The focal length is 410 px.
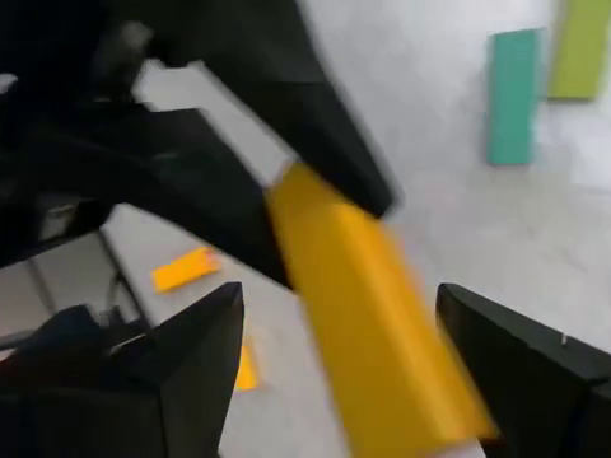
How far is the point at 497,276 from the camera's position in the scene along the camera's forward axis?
27.2 cm

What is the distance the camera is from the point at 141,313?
1.445 feet

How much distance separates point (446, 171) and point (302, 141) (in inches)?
8.26

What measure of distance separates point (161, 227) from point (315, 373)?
206 mm

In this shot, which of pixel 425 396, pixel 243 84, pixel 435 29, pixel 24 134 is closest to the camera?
pixel 425 396

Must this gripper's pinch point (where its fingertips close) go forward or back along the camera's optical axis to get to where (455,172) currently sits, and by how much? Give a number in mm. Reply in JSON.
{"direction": "forward", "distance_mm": 166}

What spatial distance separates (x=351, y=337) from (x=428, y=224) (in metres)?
0.226

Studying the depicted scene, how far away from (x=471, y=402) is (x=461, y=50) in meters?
0.251

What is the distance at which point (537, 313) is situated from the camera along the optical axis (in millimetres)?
264

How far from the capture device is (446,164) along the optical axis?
27.7 cm

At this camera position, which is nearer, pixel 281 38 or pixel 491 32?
pixel 281 38

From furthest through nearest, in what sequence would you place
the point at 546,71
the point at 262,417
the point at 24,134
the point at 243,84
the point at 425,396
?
the point at 262,417 > the point at 546,71 > the point at 24,134 > the point at 243,84 > the point at 425,396

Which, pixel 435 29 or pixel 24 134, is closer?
pixel 24 134

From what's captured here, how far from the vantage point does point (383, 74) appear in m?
0.288

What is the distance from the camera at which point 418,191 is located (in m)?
0.288

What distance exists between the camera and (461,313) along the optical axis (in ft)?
0.312

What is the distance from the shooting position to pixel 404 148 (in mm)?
289

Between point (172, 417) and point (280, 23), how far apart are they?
7.6 centimetres

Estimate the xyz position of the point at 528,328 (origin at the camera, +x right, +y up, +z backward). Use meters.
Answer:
(0.041, -0.018, -0.076)

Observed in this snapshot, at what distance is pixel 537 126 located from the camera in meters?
0.248

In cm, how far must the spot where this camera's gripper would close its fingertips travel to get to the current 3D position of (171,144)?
6.3

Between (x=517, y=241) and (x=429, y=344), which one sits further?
(x=517, y=241)

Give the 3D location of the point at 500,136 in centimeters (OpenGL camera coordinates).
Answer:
(11.6, 5.5, -24.8)

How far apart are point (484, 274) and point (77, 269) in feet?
1.434

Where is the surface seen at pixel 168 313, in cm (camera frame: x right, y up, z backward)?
(-14.1, -8.7, -42.5)

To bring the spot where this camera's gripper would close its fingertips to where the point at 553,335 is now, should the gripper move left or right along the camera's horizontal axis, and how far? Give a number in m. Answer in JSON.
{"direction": "right", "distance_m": 0.035}

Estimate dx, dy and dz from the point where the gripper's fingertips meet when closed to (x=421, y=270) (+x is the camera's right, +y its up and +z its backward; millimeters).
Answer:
(73, -11, -186)
